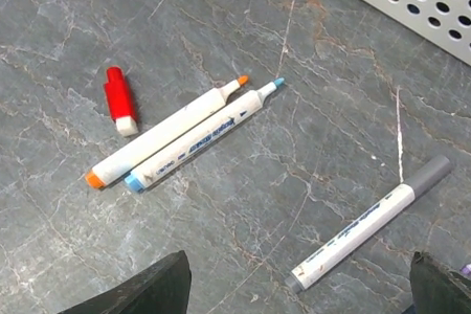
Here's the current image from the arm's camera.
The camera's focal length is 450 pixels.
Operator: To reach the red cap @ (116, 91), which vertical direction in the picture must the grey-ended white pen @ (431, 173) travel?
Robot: up
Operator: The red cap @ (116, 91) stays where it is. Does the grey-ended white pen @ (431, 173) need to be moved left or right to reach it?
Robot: left
